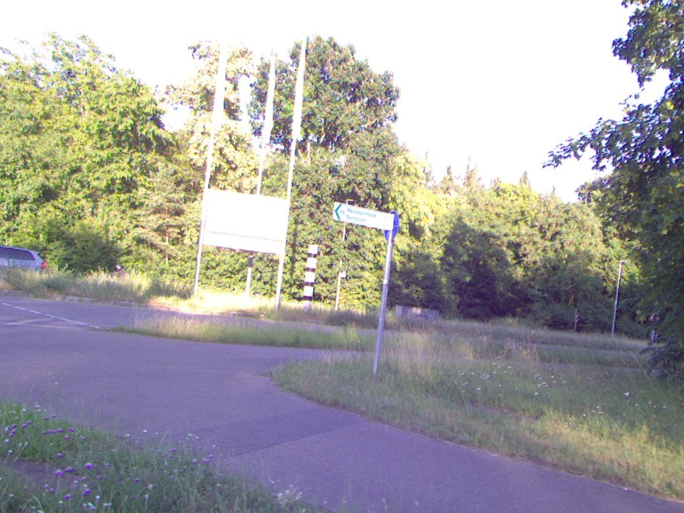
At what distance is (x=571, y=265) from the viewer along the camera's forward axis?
61552 millimetres

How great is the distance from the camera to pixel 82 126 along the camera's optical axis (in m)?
55.5

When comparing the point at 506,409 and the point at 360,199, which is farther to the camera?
the point at 360,199

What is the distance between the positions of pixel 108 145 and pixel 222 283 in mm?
15047

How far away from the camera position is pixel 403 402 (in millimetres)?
7853

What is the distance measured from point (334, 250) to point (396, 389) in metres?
40.1

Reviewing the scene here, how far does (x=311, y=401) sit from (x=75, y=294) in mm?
16433

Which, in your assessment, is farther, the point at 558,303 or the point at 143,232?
the point at 558,303

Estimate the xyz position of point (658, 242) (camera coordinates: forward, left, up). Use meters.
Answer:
(9.41, -4.96, 0.21)

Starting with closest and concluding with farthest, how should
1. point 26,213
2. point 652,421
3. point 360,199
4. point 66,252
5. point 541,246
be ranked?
point 652,421
point 66,252
point 26,213
point 360,199
point 541,246

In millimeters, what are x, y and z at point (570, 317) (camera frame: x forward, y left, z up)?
(62072, -23548, -5998)

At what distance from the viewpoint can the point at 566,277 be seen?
2453 inches

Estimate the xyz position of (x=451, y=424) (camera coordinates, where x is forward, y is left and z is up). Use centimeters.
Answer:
(666, -122, -179)

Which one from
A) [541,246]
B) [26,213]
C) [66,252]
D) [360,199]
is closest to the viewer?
[66,252]

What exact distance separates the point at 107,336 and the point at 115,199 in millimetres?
40913

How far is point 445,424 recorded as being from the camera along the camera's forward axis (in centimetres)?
687

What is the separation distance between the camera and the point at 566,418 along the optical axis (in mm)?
7759

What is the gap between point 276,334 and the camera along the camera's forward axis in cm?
1460

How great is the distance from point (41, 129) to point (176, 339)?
51.1 meters

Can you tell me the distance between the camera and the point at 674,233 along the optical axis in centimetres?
982

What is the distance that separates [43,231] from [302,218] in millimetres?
17223

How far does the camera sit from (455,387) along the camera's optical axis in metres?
8.98

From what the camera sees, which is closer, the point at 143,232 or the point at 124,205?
the point at 143,232
